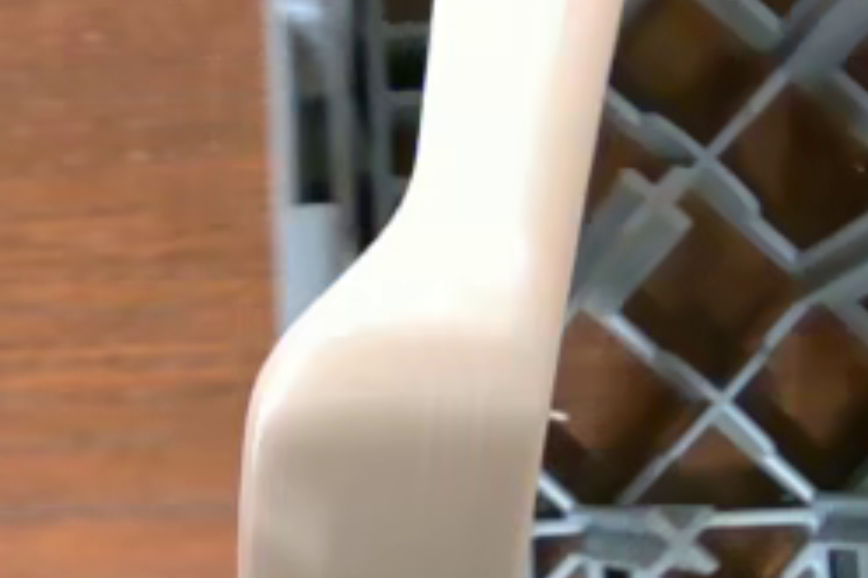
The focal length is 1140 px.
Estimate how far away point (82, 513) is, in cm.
27.2
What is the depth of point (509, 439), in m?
0.086
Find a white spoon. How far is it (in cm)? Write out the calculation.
Pixel: (393, 432)
Edge pixels: (251, 426), (532, 468)
Apparent size = sqrt((532 - 251)^2 + (468 - 426)^2) = 284 px
True size ≈ 2.2 cm
Distance = focal length * true size / apparent size = 1140 * 2.2 / 284 = 8.8 cm
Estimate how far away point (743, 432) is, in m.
0.247
